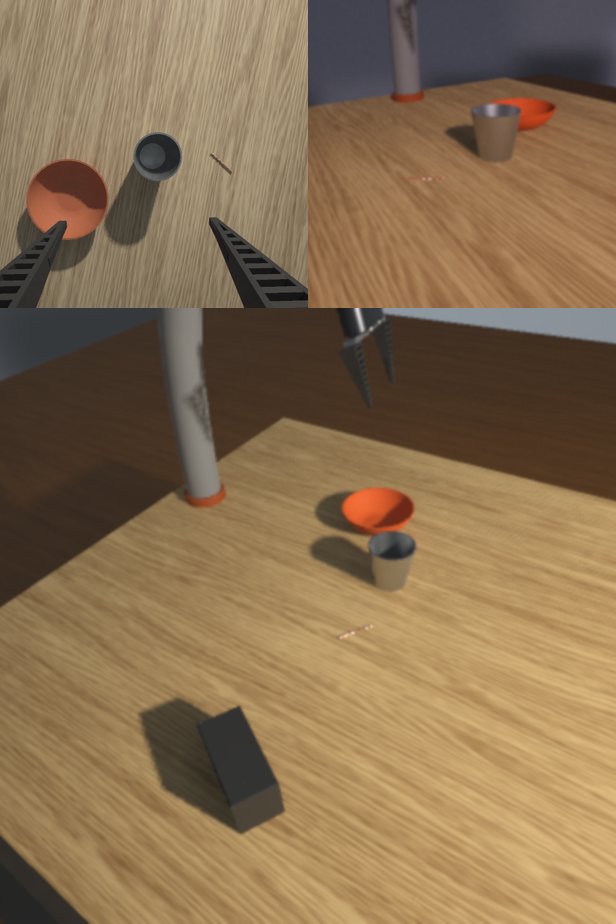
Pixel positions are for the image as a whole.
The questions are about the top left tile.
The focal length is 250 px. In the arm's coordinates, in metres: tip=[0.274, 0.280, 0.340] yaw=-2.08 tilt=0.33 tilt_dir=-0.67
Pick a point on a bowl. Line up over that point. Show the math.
Bowl: pixel (67, 198)
Going straight down, the gripper lands at: (129, 178)
Offset right in the picture ≈ -0.117 m
Offset up in the picture ≈ -0.034 m
Picture right, in the arm's axes = (cos(yaw), sin(yaw)) = (cos(-2.08), sin(-2.08)) = (-0.487, -0.873)
Picture up, in the arm's axes = (-sin(yaw), cos(yaw)) = (0.873, -0.487)
Move = offset right * picture right + offset up * picture up = -0.117 * (-0.487, -0.873) + (-0.034) * (0.873, -0.487) = (0.027, 0.119) m
Goal = tip + move = (0.274, 0.280) + (0.027, 0.119) = (0.301, 0.399) m
Distance to move = sqrt(0.027^2 + 0.119^2) = 0.122 m
Lined up before the move (within 0.02 m)? 0.122 >= 0.02, so no
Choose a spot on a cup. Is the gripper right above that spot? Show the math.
Cup: pixel (157, 156)
Going straight down, the gripper lands at: (129, 178)
Offset right in the picture ≈ 0.056 m
Offset up in the picture ≈ 0.039 m
Picture right, in the arm's axes = (cos(yaw), sin(yaw)) = (cos(-2.08), sin(-2.08)) = (-0.487, -0.873)
Picture up, in the arm's axes = (-sin(yaw), cos(yaw)) = (0.873, -0.487)
Move = offset right * picture right + offset up * picture up = 0.056 * (-0.487, -0.873) + 0.039 * (0.873, -0.487) = (0.007, -0.068) m
Goal = tip + move = (0.274, 0.280) + (0.007, -0.068) = (0.281, 0.212) m
Distance to move = sqrt(0.007^2 + (-0.068)^2) = 0.068 m
Lined up (within 0.02 m)? 0.068 >= 0.02, so no
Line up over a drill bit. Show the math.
Drill bit: pixel (222, 163)
Going straight down, the gripper lands at: (129, 178)
Offset right in the picture ≈ 0.185 m
Offset up in the picture ≈ 0.023 m
Picture right, in the arm's axes = (cos(yaw), sin(yaw)) = (cos(-2.08), sin(-2.08)) = (-0.487, -0.873)
Picture up, in the arm's axes = (-sin(yaw), cos(yaw)) = (0.873, -0.487)
Move = offset right * picture right + offset up * picture up = 0.185 * (-0.487, -0.873) + 0.023 * (0.873, -0.487) = (-0.070, -0.173) m
Goal = tip + move = (0.274, 0.280) + (-0.070, -0.173) = (0.204, 0.107) m
Distance to move = sqrt((-0.070)^2 + (-0.173)^2) = 0.187 m
Lined up before the move (within 0.02 m)? 0.187 >= 0.02, so no
